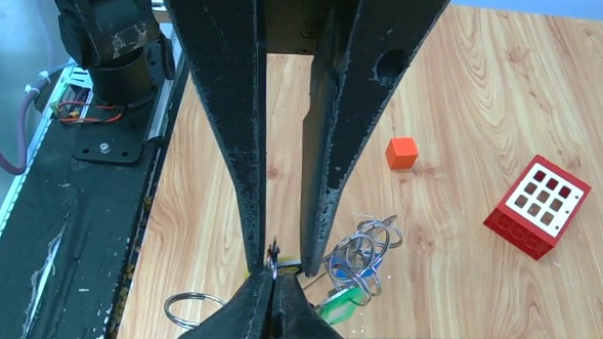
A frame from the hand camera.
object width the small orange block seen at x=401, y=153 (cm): 3
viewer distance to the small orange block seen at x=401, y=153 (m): 0.47
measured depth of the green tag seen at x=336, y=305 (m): 0.40
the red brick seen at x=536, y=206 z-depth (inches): 17
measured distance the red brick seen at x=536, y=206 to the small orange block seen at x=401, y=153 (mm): 143
